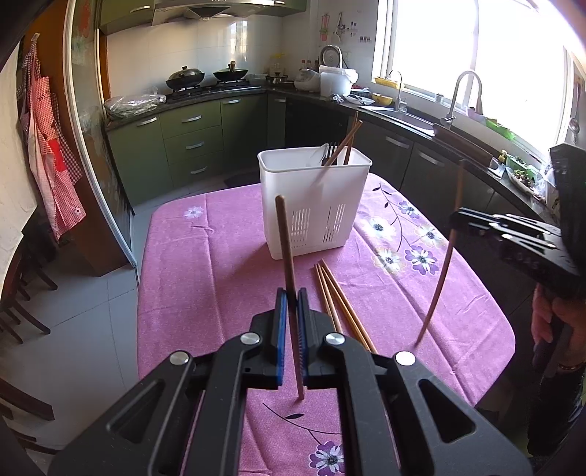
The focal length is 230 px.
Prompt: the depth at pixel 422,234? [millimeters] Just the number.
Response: 416

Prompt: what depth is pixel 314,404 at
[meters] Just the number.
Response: 0.203

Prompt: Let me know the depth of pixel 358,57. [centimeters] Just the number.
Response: 126.5

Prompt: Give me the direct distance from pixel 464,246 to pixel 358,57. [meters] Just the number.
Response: 1.557

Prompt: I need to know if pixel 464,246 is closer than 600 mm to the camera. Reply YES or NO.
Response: NO

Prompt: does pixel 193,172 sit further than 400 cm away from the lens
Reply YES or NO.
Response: NO

